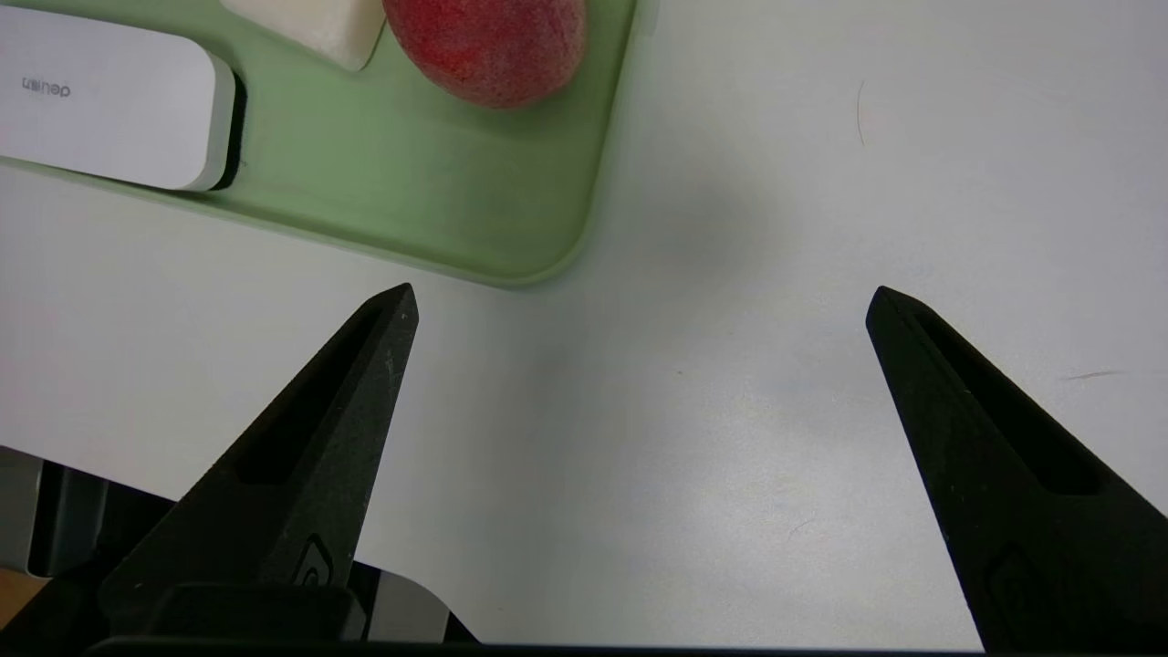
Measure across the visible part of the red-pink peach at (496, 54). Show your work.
True span ≈ 6.0 cm
Endpoints: (407, 54), (583, 54)
Span in pixels = 583 - 407 = 176 px
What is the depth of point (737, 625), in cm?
24.7
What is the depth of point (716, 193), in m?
0.23
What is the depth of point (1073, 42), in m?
0.21
